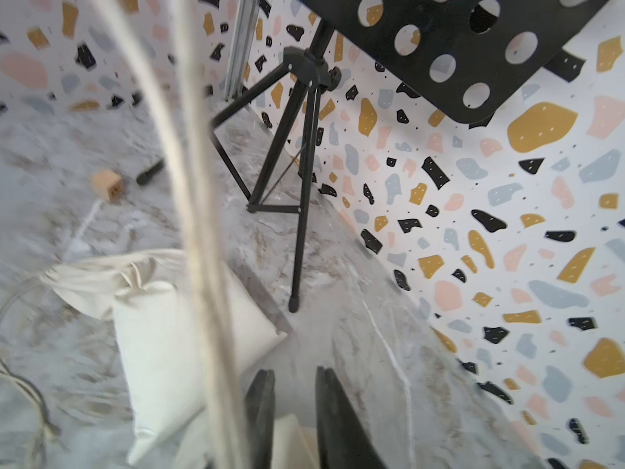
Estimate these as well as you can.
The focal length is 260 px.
(1) I'd like to know the width of the wooden cube.
[A] 1.5 cm
[B] 2.6 cm
[C] 4.3 cm
[D] 0.9 cm
Solution: [C]
(2) How far away from the viewer does the wooden cube sit?
[A] 10.1 cm
[B] 39.1 cm
[C] 5.1 cm
[D] 19.9 cm
Solution: [B]
